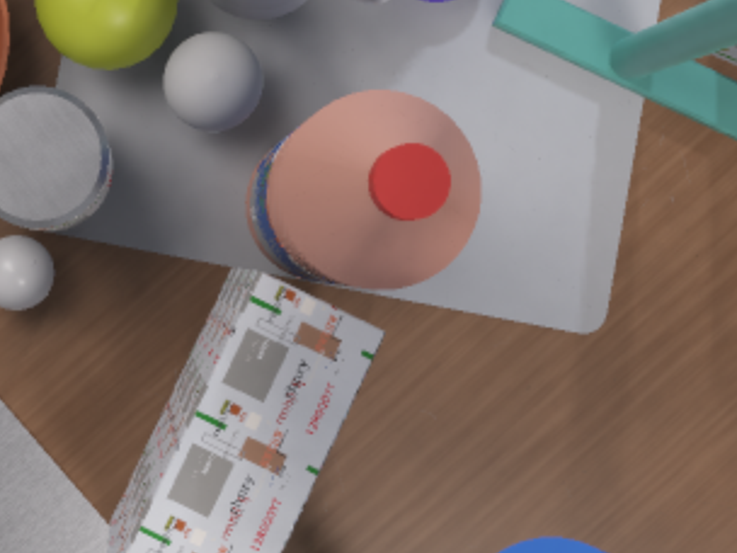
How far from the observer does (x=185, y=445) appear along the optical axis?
2.298 feet

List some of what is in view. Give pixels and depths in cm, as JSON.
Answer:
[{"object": "box", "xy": [233, 462], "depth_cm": 70.4}]

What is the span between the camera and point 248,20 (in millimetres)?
922

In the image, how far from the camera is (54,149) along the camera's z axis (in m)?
0.799

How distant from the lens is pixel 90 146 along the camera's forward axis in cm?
80.1

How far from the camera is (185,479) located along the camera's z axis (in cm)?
70.1
